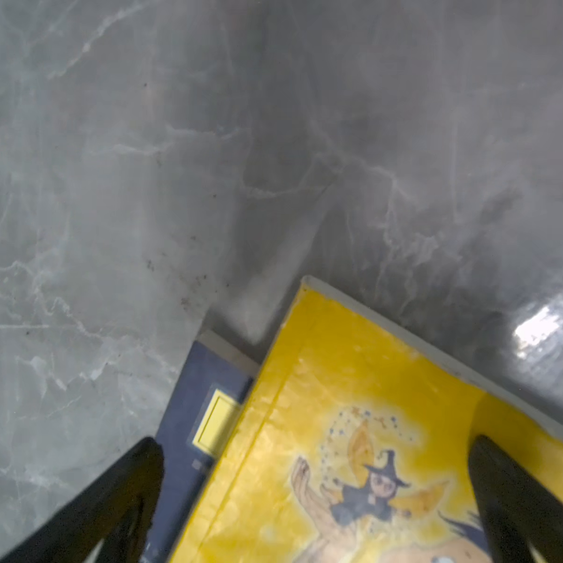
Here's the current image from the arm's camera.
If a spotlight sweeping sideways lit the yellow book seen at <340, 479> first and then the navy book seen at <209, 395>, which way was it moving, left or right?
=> Left
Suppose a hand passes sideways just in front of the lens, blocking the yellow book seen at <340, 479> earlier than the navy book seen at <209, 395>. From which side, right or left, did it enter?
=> Right
